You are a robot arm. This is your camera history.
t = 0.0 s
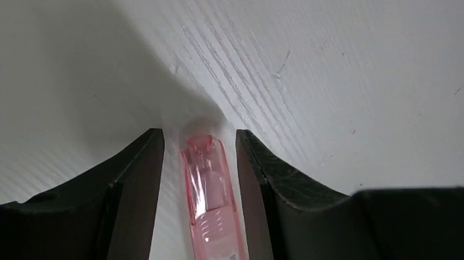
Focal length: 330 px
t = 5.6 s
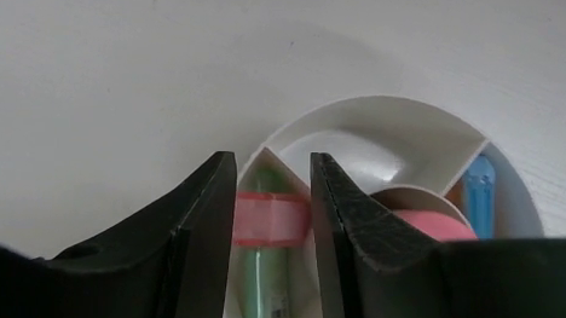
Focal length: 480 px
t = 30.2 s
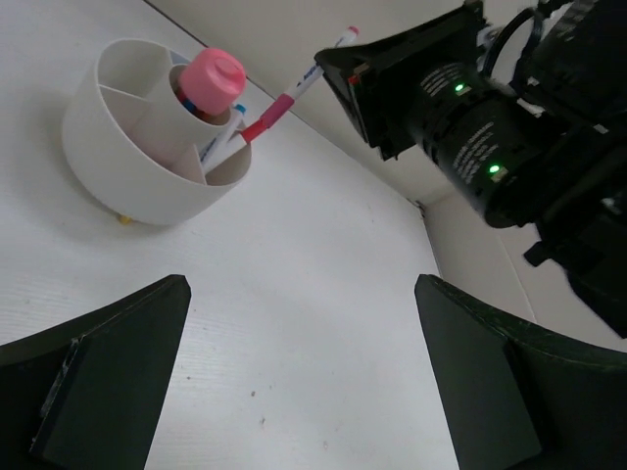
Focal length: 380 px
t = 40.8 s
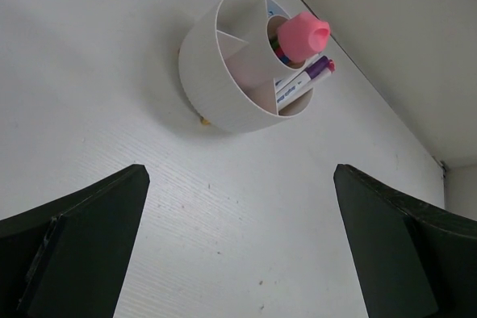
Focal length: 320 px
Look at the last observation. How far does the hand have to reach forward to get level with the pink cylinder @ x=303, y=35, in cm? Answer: 17.4 cm
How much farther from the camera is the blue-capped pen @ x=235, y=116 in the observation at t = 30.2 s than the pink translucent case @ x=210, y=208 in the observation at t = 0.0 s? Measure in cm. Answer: 19.2 cm
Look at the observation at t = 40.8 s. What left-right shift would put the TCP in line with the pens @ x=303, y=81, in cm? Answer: Right: 6.6 cm
